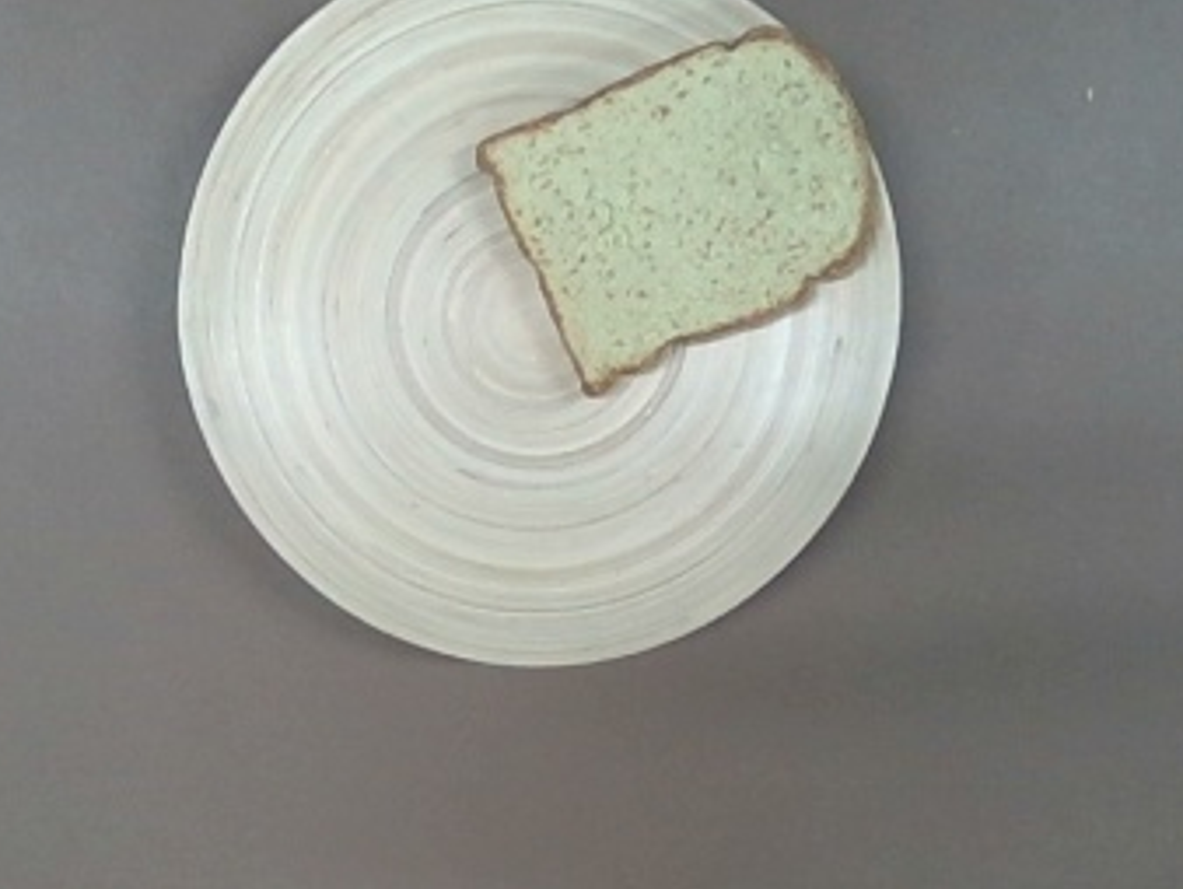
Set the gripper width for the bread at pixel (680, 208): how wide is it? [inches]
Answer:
5.5in
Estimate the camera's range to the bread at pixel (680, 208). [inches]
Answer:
22.0in
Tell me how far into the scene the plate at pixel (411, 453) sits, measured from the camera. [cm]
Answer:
60.7cm
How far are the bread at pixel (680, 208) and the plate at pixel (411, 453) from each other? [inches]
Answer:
6.2in
